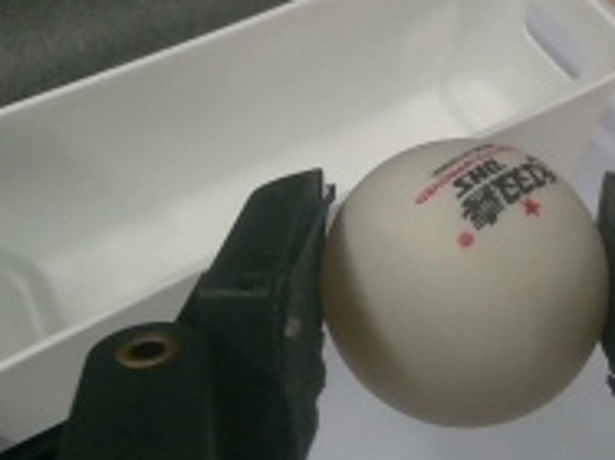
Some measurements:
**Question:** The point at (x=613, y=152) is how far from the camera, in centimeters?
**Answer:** 35.0 centimeters

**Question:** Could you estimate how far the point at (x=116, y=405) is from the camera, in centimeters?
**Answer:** 6.6 centimeters

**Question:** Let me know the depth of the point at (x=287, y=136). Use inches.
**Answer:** 13.5 inches

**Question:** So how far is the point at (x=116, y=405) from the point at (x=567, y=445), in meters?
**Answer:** 0.256 meters

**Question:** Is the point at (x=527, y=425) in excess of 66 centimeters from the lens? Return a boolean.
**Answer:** false

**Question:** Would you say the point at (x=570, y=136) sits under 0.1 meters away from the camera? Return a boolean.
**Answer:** false

